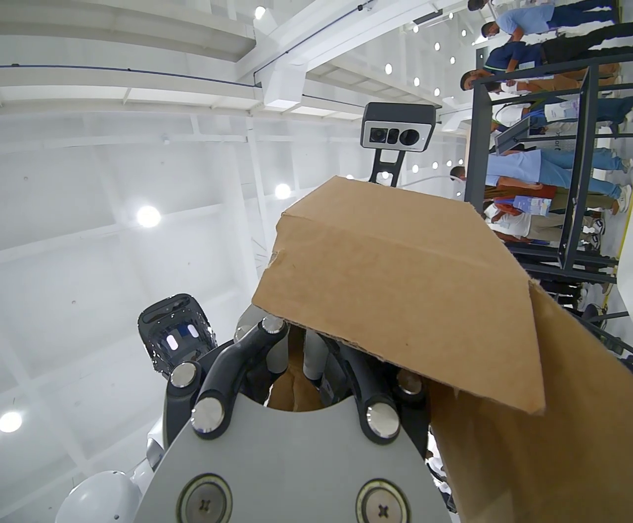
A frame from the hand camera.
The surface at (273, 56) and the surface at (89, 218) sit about 3.15m from each other.
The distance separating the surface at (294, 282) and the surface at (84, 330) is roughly 4.09m.
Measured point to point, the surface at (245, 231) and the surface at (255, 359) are 4.00m apart.
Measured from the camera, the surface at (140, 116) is 3.01m away.
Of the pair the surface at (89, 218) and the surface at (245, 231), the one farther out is the surface at (245, 231).
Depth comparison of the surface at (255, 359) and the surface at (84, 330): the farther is the surface at (84, 330).
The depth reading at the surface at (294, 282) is 0.07m.
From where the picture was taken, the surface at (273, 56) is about 3.09m away.
